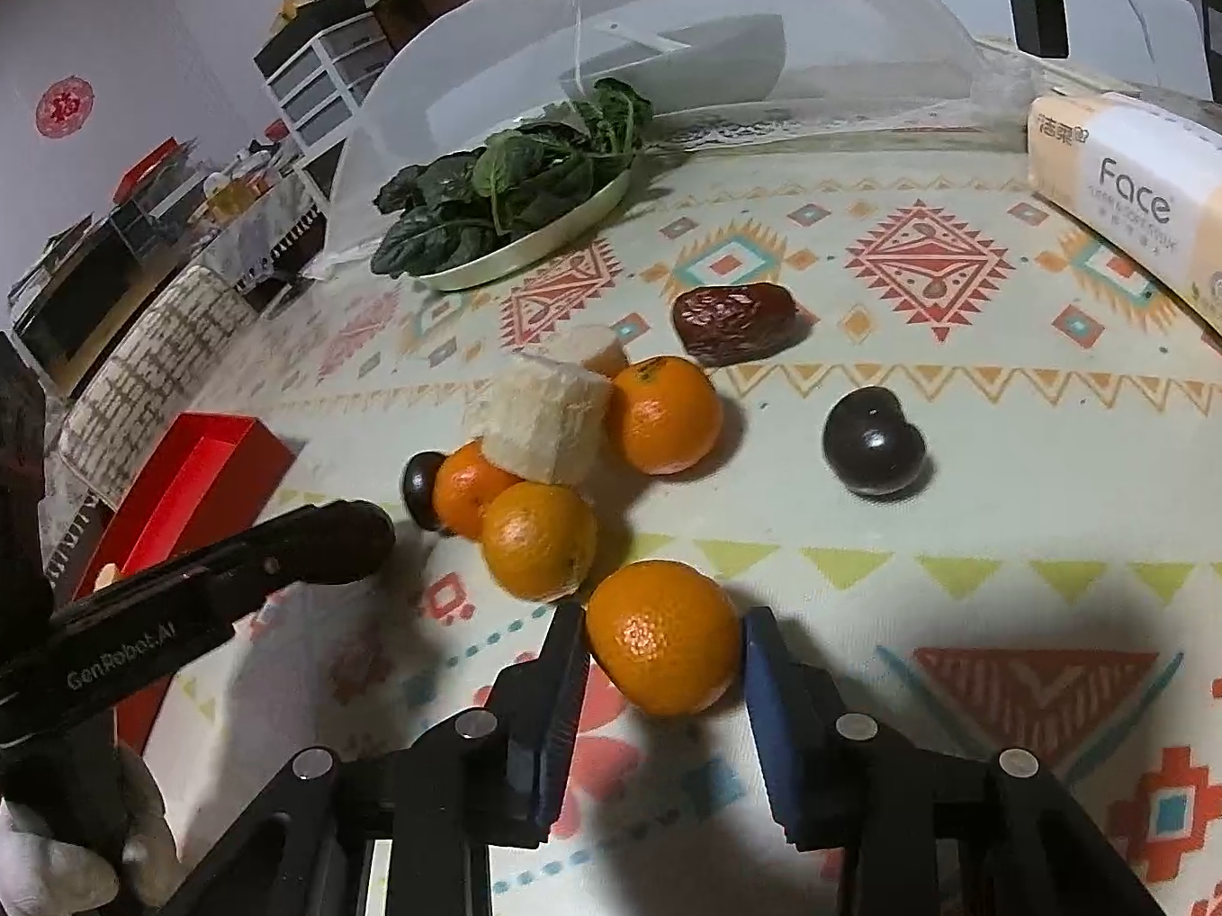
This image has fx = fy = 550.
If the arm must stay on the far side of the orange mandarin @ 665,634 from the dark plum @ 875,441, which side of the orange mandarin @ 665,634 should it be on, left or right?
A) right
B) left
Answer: B) left
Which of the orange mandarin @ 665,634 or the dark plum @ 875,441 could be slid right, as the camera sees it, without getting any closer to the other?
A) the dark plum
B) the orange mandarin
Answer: A) the dark plum
